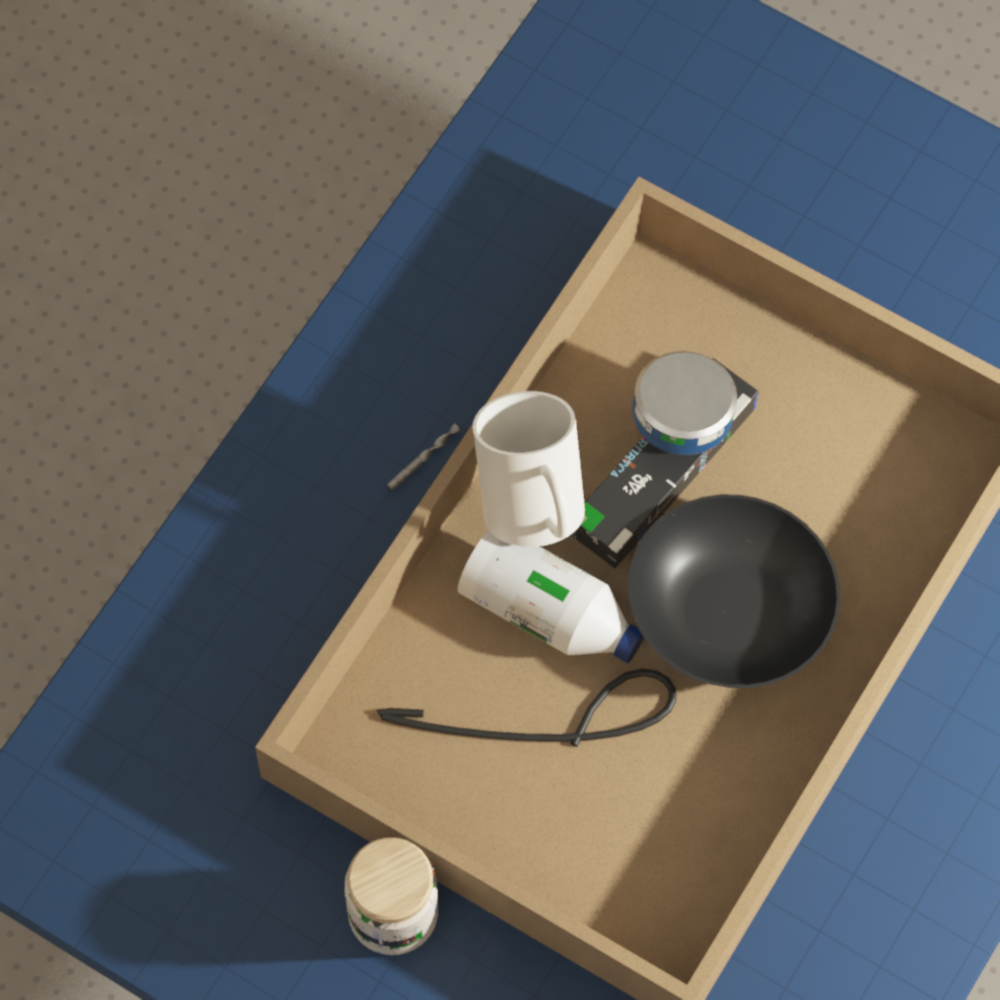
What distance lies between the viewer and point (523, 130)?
9.783 feet

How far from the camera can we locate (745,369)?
9.477 ft

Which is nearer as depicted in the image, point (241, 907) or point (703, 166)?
point (241, 907)

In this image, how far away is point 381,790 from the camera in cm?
274.0

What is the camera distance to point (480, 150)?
2.97m

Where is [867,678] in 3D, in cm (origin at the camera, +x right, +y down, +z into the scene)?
(30.2, 14.7, 278.0)

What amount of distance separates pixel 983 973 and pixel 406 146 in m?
1.19

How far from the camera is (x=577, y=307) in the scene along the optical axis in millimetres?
2868

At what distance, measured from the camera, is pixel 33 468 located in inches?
151.34

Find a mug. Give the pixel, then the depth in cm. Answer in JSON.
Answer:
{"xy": [529, 468], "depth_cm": 269.0}

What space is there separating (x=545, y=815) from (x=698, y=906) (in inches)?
5.65

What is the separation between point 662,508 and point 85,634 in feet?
1.61

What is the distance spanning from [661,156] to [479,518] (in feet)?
1.25

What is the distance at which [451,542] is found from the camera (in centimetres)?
282.5

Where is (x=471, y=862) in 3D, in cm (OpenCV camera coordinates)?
(-2.2, 28.3, 264.2)

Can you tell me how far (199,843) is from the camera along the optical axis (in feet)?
8.94

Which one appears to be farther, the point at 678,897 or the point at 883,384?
the point at 883,384
